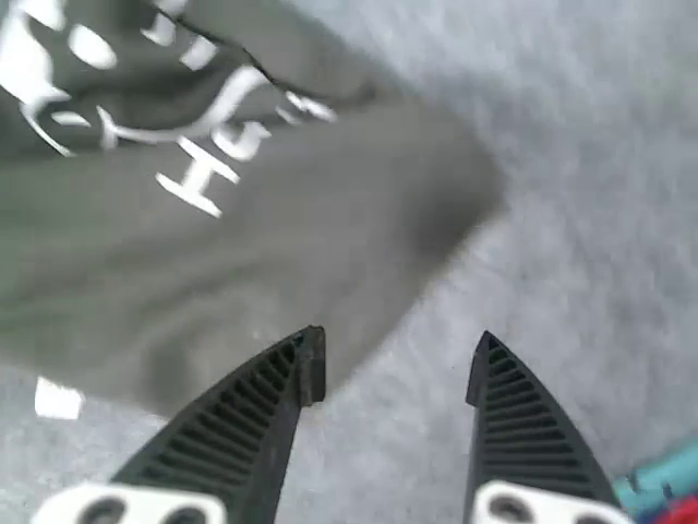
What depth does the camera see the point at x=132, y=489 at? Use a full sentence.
The point at x=132, y=489 lies at roughly 74 mm from the camera.
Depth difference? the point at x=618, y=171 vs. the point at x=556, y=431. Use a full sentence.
Along the optical axis, the point at x=618, y=171 is offset behind the point at x=556, y=431 by 96 mm.
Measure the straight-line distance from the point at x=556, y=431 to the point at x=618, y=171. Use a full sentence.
In the real scene, the point at x=556, y=431 and the point at x=618, y=171 are separated by 132 mm, point to point.
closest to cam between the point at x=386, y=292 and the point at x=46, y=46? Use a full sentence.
Of the two, the point at x=386, y=292 and the point at x=46, y=46, the one nearest the camera is the point at x=46, y=46.
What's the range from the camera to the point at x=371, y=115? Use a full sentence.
The distance between the lens and the point at x=371, y=115 is 180 mm.
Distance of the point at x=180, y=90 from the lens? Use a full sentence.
Along the camera's viewing axis, the point at x=180, y=90 is 174 mm out.
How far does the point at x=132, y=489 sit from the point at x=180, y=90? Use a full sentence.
In the real scene, the point at x=180, y=90 and the point at x=132, y=489 are separated by 141 mm, point to point.
